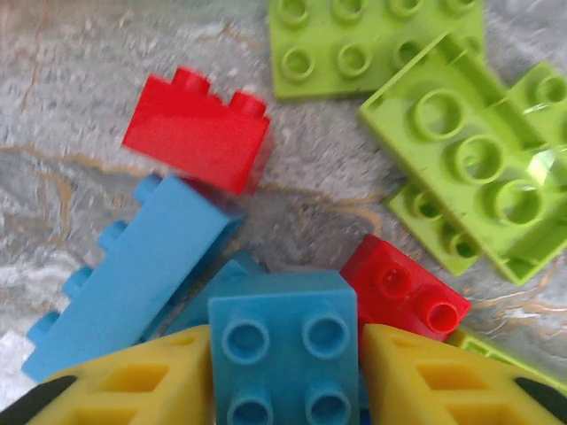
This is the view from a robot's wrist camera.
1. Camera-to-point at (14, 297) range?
4.7 inches
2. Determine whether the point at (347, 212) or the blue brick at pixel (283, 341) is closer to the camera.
The blue brick at pixel (283, 341)
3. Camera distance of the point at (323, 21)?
4.0 inches
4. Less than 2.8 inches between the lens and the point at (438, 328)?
Nope
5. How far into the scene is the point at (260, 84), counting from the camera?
4.5 inches
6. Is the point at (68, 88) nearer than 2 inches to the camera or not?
Nope
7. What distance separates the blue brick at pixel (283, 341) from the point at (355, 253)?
1.9 inches
